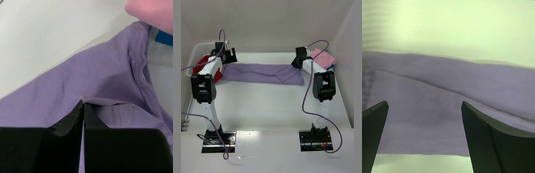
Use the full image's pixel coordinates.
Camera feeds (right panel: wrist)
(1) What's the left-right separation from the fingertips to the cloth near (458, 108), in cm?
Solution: right 6.1 cm
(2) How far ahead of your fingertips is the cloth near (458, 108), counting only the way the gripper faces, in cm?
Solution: 6.1 cm
